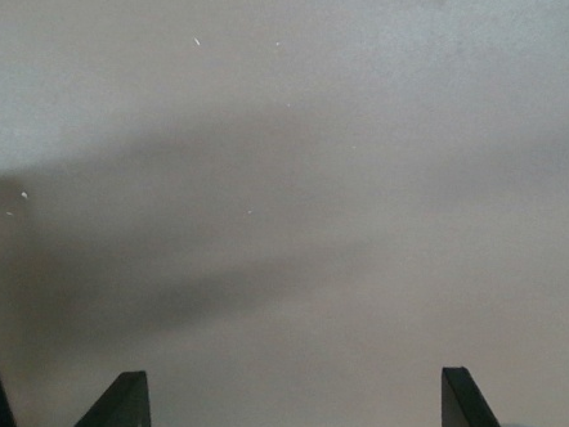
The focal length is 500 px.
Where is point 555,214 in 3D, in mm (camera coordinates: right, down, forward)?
(190, 1, 333)

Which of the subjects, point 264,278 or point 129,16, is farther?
point 264,278

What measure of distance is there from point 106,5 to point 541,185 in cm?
30.7

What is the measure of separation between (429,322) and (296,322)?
97 mm

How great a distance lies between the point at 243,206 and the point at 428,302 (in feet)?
0.487

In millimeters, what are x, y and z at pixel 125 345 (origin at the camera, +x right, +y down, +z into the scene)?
(-114, 95, 372)

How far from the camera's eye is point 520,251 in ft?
1.120

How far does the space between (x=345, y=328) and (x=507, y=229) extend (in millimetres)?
135

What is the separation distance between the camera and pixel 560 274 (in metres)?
0.344

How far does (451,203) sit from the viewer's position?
334mm

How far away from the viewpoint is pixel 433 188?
33.2 centimetres

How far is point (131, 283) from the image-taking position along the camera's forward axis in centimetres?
35.9

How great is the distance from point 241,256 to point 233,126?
9.0 centimetres

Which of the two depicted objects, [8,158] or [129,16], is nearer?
[129,16]

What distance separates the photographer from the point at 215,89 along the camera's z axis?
32.1 cm

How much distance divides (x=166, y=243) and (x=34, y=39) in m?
0.153

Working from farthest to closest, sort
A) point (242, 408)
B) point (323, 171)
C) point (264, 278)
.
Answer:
point (242, 408) > point (264, 278) > point (323, 171)

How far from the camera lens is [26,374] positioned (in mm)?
382

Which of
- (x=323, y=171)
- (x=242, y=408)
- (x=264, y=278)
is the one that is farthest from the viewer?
(x=242, y=408)

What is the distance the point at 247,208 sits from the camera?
13.44 inches

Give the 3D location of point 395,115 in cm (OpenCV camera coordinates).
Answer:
(7.3, -6.5, 32.0)

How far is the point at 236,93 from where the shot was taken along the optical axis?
0.321 m

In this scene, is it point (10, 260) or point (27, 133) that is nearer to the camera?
point (27, 133)
